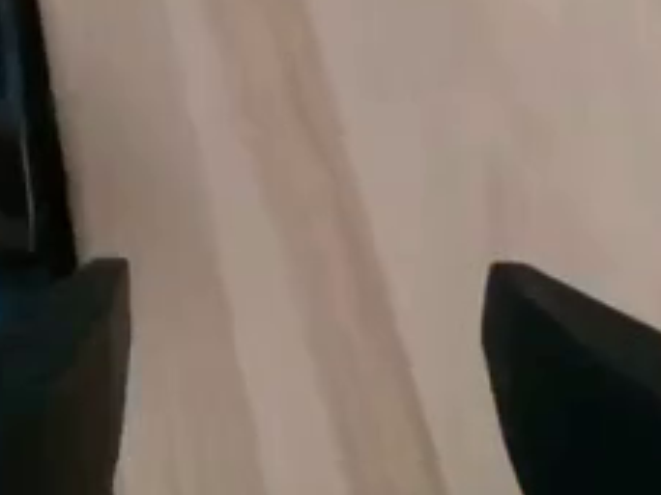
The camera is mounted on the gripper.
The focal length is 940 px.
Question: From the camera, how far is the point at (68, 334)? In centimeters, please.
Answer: I'd say 8.2 cm.

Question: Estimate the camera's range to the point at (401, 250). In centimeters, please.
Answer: Close to 26.1 cm.

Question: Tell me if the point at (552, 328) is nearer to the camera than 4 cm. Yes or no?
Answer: No.

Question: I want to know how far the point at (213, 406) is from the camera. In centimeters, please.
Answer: It's about 27.0 cm away.

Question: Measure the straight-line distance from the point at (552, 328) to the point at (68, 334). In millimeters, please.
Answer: About 44 mm.

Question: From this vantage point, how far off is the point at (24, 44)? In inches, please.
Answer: It's 12.8 in away.

